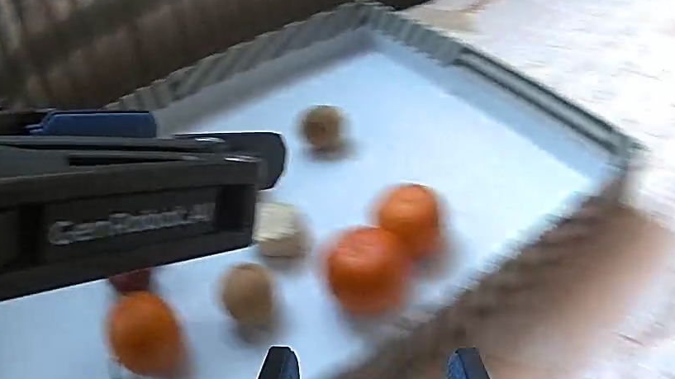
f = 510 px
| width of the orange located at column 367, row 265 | 31 millimetres |
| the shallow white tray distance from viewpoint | 251 millimetres |
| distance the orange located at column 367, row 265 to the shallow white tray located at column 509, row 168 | 110 millimetres |
